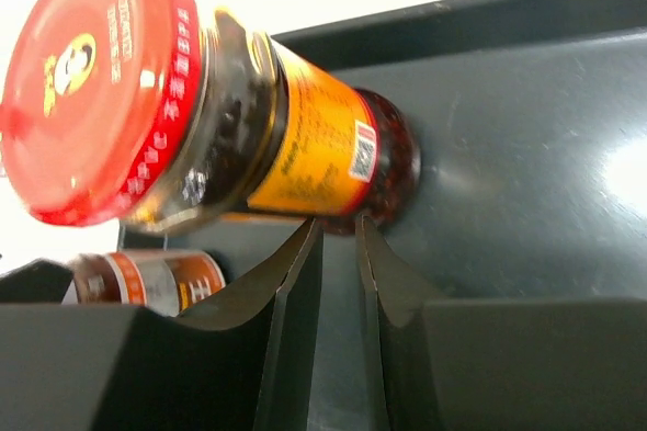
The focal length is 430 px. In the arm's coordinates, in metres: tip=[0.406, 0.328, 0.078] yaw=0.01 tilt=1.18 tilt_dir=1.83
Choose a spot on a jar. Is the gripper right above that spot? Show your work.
Jar: at (157, 115)
Where the gripper would land: (338, 227)
Gap right in the picture ≈ 0.012 m (measured parallel to the ground, though from here the point appears left of the landing spot)
Gap up in the picture ≈ 0.013 m
Picture right, in the arm's axes = (cos(yaw), sin(yaw)) = (cos(0.01), sin(0.01)) = (1.000, 0.010)
Picture up, in the arm's axes = (-sin(yaw), cos(yaw)) = (-0.010, 1.000)
Move = gap right · picture right + gap up · picture up = 0.012 · (1.000, 0.010) + 0.013 · (-0.010, 1.000) = (0.012, 0.013) m
Target = tip + move = (0.406, 0.328) + (0.012, 0.013) = (0.418, 0.341) m
Length of the move = √(0.012² + 0.013²) = 0.018 m
Lined up (within 0.02 m)? 0.018 < 0.02, so yes
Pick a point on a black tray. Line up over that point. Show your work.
Black tray: at (546, 93)
Where the gripper would land: (338, 227)
Gap right in the picture ≈ 0.066 m
Gap up in the picture ≈ 0.052 m
Picture right, in the arm's axes = (cos(yaw), sin(yaw)) = (cos(0.01), sin(0.01)) = (1.000, 0.010)
Picture up, in the arm's axes = (-sin(yaw), cos(yaw)) = (-0.010, 1.000)
Move = gap right · picture right + gap up · picture up = 0.066 · (1.000, 0.010) + 0.052 · (-0.010, 1.000) = (0.065, 0.053) m
Target = tip + move = (0.406, 0.328) + (0.065, 0.053) = (0.471, 0.381) m
Length of the move = √(0.065² + 0.053²) = 0.084 m
Already lined up (within 0.02 m)? 0.084 ≥ 0.02, so no
